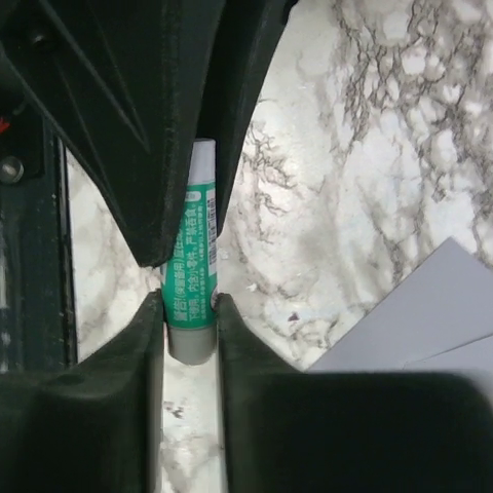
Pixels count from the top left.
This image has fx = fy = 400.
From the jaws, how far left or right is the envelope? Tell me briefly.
8.3 in right.
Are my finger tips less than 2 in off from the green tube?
Yes
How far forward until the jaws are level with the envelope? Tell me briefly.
3.6 in in the pointing direction.
